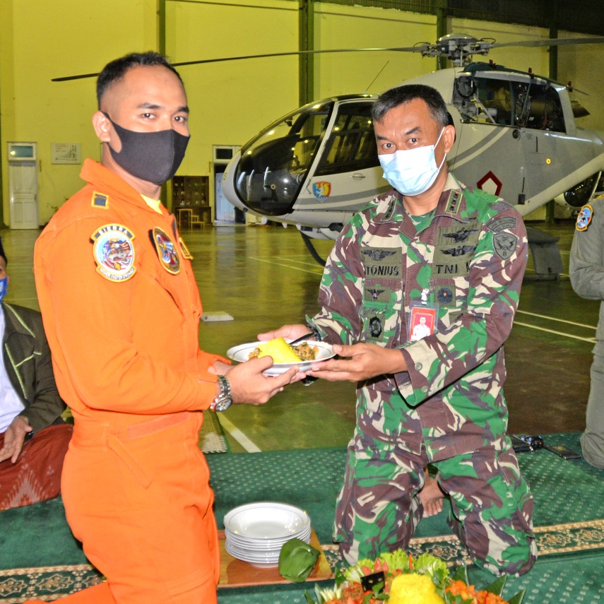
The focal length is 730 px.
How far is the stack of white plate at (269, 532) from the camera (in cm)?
286.5
